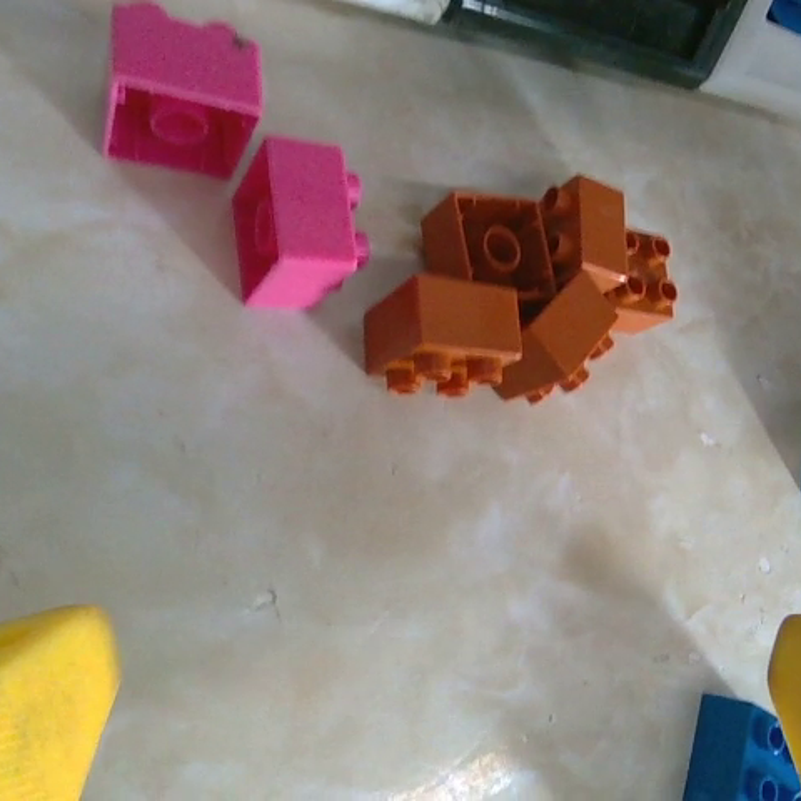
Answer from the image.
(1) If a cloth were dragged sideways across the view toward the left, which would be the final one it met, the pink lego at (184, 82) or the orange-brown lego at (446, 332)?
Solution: the pink lego
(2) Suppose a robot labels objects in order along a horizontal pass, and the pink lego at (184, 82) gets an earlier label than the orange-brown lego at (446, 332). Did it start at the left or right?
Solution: left
